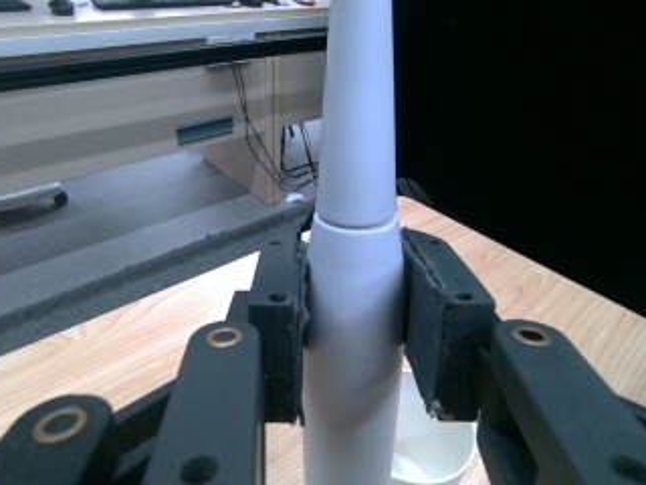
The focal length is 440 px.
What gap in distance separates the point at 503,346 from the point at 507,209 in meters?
1.047

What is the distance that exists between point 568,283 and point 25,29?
1.246 metres

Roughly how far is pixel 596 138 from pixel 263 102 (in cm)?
107.5

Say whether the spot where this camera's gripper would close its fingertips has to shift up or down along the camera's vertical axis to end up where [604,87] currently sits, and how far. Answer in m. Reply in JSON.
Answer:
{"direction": "up", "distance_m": 0.286}

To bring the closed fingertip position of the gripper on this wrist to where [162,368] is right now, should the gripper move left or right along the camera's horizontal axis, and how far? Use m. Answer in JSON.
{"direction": "left", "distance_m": 0.151}

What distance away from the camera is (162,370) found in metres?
0.391

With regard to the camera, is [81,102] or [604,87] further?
[81,102]

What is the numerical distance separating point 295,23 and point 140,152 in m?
0.670

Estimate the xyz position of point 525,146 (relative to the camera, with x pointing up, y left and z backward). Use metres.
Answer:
(0.205, -0.432, -0.952)

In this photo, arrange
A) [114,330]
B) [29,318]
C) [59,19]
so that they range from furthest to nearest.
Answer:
[29,318] → [59,19] → [114,330]

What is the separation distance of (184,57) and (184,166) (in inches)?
35.83

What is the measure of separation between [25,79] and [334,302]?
3.953ft

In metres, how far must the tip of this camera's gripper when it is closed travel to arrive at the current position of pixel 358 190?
0.033

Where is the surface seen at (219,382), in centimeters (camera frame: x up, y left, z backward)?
(-2.0, 1.5, -6.0)

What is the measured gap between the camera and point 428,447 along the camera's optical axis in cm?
30.4

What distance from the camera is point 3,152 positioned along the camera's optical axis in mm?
1123

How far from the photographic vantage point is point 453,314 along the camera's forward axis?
76mm

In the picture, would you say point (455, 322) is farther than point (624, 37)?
No

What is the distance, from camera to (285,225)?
1.711 metres

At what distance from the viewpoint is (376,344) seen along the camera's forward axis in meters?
0.096

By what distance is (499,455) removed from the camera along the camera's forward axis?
0.068 m

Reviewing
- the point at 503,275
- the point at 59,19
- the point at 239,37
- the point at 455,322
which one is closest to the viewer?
the point at 455,322

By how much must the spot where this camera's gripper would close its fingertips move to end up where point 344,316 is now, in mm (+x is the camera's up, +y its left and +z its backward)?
(-8, 1, 22)

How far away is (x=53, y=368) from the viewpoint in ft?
1.261

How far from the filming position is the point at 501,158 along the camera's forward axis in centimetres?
100.4

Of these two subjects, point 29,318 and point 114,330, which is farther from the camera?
point 29,318

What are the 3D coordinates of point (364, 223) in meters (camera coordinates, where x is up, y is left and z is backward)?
(0.004, -0.008, -0.087)
